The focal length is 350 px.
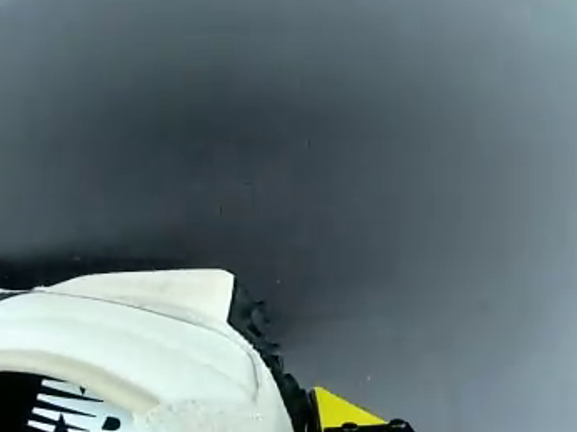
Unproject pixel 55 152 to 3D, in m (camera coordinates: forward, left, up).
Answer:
(0.154, 0.121, 0.037)

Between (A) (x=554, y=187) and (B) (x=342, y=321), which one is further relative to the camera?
(A) (x=554, y=187)

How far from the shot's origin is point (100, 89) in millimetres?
160

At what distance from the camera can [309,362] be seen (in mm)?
170

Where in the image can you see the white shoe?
[59, 349]

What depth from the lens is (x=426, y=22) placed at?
198 mm

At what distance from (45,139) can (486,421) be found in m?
0.330

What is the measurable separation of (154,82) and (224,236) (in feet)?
0.292

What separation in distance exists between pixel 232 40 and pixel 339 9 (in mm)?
69

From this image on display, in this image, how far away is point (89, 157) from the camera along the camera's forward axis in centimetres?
15.7

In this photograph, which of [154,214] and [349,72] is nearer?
[154,214]

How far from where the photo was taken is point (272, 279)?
17.0cm

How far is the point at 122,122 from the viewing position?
16.1 cm

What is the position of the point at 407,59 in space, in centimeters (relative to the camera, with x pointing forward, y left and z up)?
(19.3, -7.2, 9.8)

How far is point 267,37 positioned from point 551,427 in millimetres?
373

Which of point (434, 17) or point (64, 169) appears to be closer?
point (64, 169)

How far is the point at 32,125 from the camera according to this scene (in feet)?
0.497

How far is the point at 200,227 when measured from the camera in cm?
16.5
